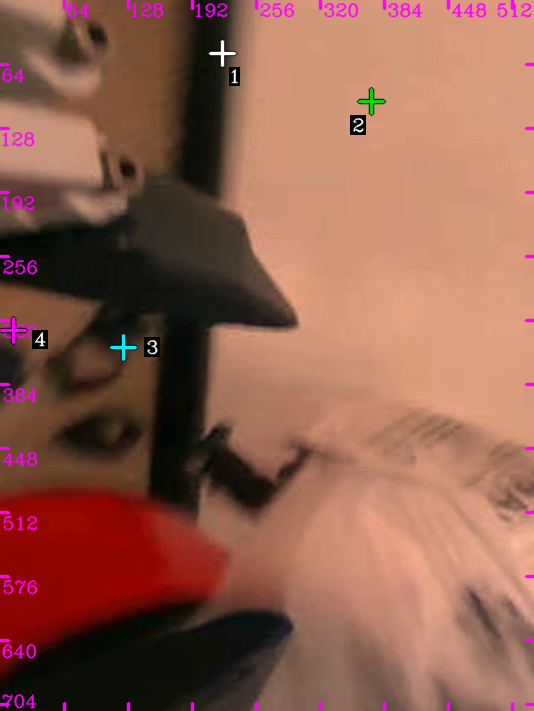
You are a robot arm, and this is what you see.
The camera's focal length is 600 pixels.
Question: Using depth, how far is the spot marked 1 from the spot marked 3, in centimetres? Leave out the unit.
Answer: 26.0

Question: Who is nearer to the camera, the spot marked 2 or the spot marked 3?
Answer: spot marked 2

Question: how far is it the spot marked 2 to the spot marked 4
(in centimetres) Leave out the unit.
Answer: 27.8

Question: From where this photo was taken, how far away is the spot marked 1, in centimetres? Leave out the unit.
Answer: 53.8

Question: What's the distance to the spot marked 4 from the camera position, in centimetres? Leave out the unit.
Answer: 51.1

